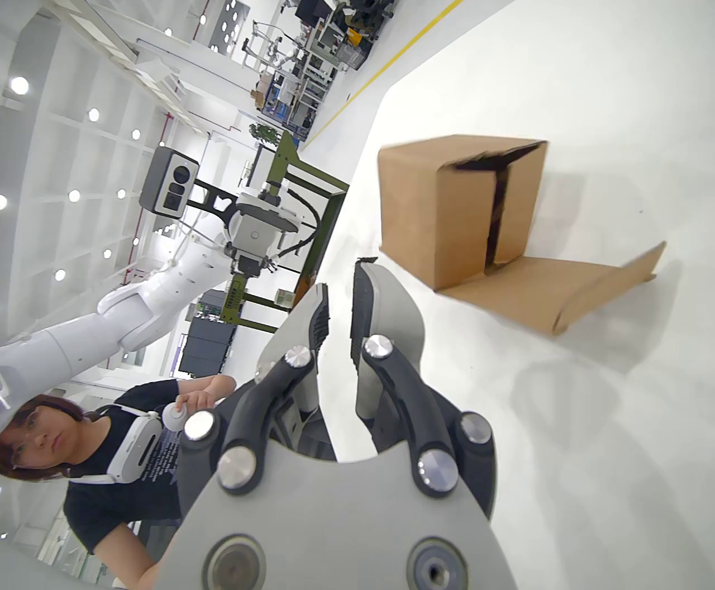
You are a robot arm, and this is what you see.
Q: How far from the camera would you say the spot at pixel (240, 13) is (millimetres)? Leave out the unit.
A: 4960
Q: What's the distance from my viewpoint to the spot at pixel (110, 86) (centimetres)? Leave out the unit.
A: 390.2
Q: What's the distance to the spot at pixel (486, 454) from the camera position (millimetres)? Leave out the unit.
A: 61
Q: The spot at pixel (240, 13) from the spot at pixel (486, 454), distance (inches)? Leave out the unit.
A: 302.4
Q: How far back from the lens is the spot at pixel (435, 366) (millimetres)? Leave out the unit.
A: 248
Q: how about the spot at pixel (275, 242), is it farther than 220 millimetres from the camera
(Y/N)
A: Y.
